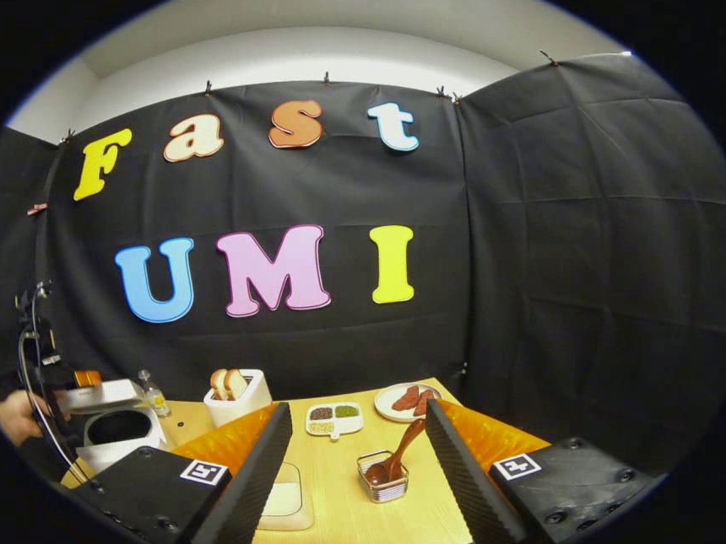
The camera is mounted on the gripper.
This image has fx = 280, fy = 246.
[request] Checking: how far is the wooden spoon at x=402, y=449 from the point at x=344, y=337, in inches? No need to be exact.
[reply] approximately 22 in
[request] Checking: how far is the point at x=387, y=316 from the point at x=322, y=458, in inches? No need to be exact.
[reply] approximately 23 in
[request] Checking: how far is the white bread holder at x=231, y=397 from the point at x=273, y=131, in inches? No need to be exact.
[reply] approximately 38 in
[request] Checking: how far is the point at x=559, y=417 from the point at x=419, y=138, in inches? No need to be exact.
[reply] approximately 52 in
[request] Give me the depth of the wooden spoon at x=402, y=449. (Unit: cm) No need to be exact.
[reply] approximately 36 cm
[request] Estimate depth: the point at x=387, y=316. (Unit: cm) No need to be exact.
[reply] approximately 94 cm
